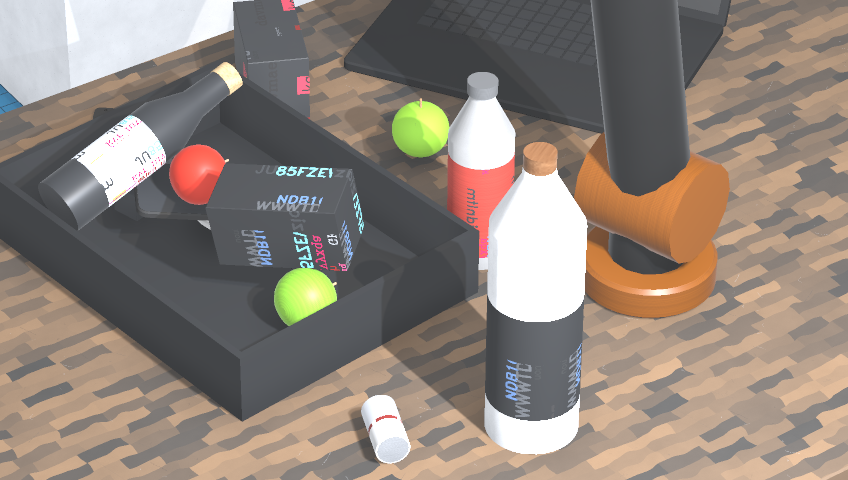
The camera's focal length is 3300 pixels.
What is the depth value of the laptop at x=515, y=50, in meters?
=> ~3.57 metres
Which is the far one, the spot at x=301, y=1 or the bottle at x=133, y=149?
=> The spot at x=301, y=1
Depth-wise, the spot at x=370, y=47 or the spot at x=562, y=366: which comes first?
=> The spot at x=562, y=366
